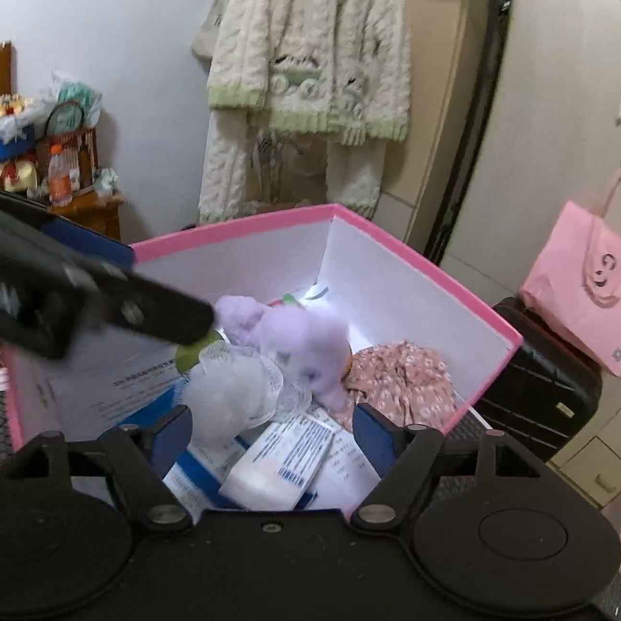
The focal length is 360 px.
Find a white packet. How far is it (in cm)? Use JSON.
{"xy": [281, 461], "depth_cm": 19.9}
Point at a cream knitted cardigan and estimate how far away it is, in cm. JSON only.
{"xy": [310, 72], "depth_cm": 64.8}
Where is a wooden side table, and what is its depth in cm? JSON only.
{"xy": [90, 206], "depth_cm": 83.8}
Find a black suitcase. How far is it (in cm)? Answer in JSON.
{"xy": [534, 382], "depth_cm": 59.9}
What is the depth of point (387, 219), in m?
1.102
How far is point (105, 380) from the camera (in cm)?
25.2
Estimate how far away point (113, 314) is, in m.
0.092
